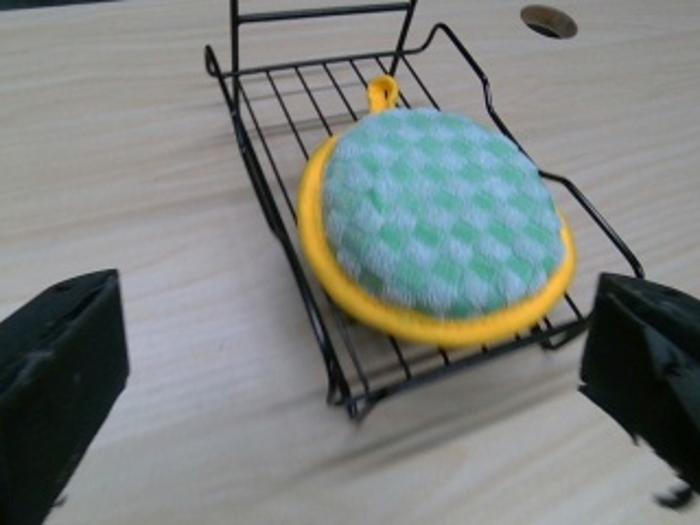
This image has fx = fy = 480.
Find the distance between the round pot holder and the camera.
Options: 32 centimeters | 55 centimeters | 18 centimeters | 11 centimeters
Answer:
18 centimeters
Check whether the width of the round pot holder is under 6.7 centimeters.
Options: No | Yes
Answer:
No
